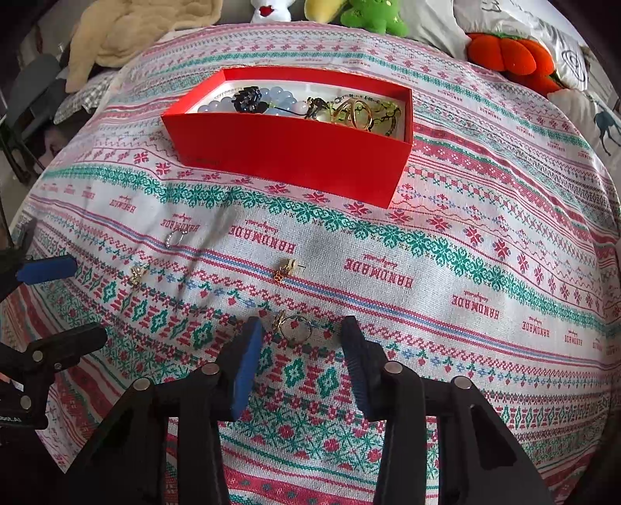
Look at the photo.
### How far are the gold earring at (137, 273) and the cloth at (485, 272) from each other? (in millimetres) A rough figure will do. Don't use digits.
Two hundred forty-five millimetres.

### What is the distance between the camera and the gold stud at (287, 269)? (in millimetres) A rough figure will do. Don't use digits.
One hundred thirty-nine millimetres.

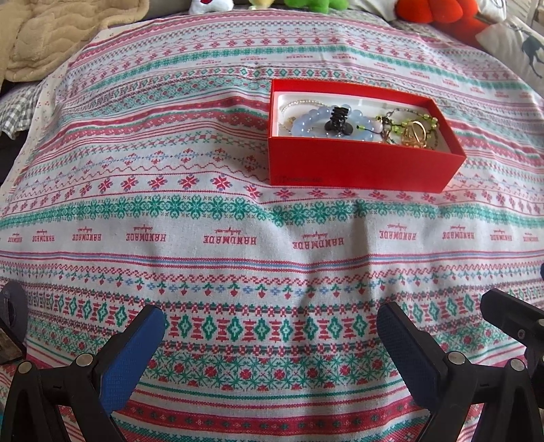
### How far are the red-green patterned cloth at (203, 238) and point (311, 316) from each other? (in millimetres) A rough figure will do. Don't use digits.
One hundred two millimetres.

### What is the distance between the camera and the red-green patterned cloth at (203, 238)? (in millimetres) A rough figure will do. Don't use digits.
One hundred ninety-two millimetres.

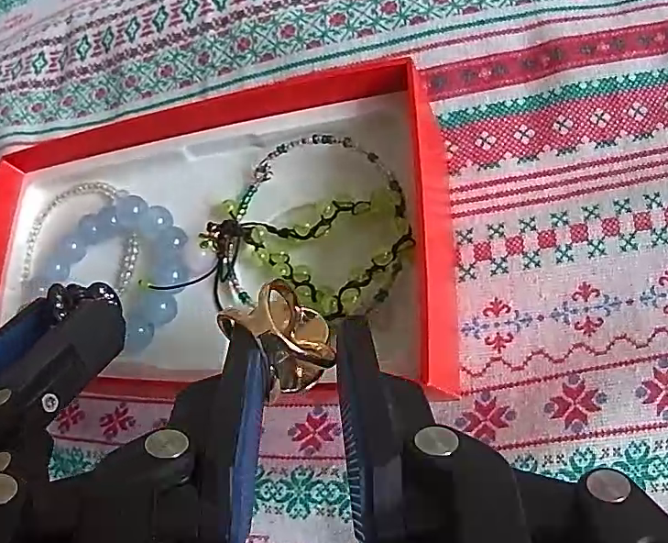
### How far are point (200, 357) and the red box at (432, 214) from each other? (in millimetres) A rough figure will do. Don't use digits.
Eighty-six millimetres.

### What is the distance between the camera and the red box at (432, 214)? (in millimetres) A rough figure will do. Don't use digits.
One hundred fifty-one millimetres.

